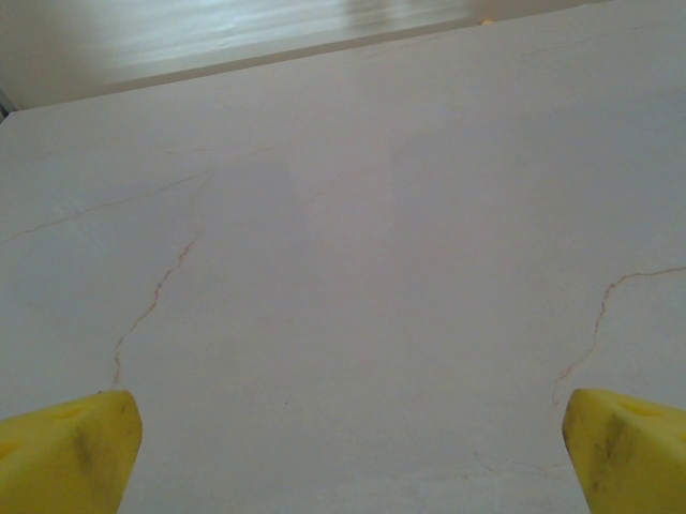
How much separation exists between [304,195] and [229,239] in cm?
5.1

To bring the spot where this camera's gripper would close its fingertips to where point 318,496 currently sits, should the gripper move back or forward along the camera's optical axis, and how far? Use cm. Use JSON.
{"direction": "forward", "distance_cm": 4.9}

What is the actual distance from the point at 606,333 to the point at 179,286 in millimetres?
196

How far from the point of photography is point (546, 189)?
225mm

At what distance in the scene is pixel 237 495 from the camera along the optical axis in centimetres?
14.6

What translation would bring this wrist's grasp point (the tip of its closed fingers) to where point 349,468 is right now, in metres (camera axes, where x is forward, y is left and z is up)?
(0.053, -0.001, -0.039)

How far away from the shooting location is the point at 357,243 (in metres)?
0.218

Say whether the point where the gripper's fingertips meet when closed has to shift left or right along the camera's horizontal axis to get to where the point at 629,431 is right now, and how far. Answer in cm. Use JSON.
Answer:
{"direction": "right", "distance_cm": 4.9}

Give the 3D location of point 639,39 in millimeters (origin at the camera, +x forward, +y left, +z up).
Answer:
(319, -226, 166)

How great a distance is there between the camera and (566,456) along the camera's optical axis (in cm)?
14.0

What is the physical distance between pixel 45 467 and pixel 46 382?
0.149 meters

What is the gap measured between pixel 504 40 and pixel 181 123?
0.274 m

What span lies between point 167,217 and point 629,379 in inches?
9.62

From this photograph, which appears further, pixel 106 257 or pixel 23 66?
pixel 23 66

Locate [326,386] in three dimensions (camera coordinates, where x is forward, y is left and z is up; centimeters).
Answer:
(16.9, 0.7, -5.2)

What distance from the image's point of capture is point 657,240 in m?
0.193

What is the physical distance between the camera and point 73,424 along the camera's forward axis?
75 mm

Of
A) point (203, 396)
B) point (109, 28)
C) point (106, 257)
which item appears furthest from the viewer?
point (109, 28)

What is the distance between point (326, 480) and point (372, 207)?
14.0 cm

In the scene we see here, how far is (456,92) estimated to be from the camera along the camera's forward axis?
30.4cm

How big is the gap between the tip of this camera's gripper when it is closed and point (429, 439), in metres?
0.070

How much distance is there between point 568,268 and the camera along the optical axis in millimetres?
190

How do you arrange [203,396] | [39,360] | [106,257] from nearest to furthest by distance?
[203,396]
[39,360]
[106,257]

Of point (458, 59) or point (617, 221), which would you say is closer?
point (617, 221)

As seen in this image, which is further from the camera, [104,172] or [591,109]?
[104,172]

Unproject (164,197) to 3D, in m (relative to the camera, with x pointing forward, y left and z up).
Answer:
(0.268, 0.114, 0.038)

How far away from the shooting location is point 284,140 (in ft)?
0.961
